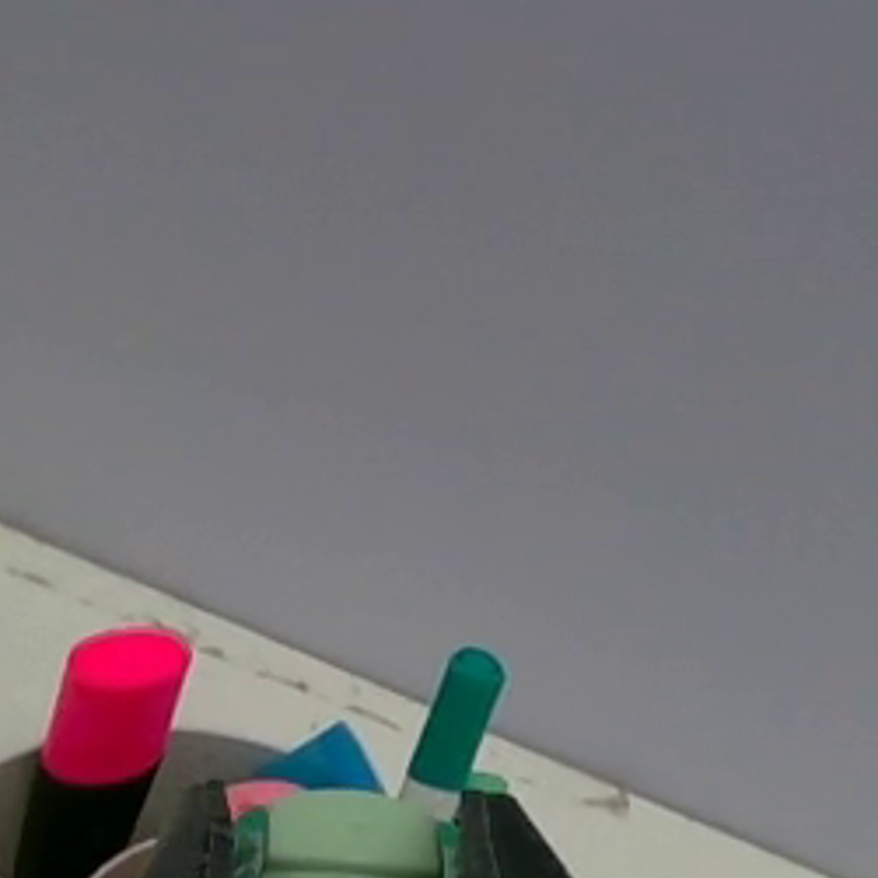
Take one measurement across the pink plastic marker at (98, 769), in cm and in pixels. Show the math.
True size ≈ 2.5 cm
Opposite edges: (39, 752), (150, 785)
Size in pixels = √((150 − 39)² + (785 − 752)²) = 116 px
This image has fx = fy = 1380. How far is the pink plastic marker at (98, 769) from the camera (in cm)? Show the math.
Depth = focal length × true size ÷ size in pixels = 1380 × 2.5 ÷ 116 = 29.7 cm
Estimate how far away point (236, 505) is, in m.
0.432
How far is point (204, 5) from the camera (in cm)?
33.5
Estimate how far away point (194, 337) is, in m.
0.397
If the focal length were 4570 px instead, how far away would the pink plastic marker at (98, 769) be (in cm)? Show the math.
Depth = focal length × true size ÷ size in pixels = 4570 × 2.5 ÷ 116 = 98.5 cm
